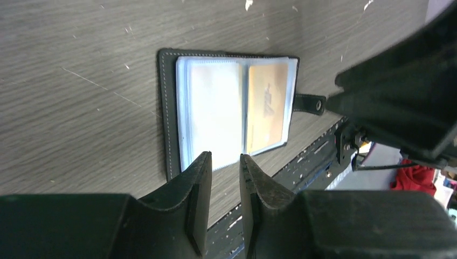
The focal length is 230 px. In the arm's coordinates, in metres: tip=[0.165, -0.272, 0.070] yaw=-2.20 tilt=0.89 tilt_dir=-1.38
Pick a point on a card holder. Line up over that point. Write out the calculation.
Card holder: pixel (168, 55)
Where the gripper would land: (187, 141)
Offset right in the picture ~ -0.008 m
Offset up in the picture ~ 0.064 m
Picture right, in the arm's axes = (cos(yaw), sin(yaw)) = (cos(-2.20), sin(-2.20)) = (-0.589, -0.808)
Picture up, in the arm's axes = (-sin(yaw), cos(yaw)) = (0.808, -0.589)
Move = offset right * picture right + offset up * picture up = -0.008 * (-0.589, -0.808) + 0.064 * (0.808, -0.589) = (0.056, -0.031) m
Target = tip + move = (0.165, -0.272) + (0.056, -0.031) = (0.221, -0.303) m
Distance to move = sqrt(0.056**2 + (-0.031)**2) = 0.064 m
Lined up before the move (within 0.02 m)? 0.064 >= 0.02, so no
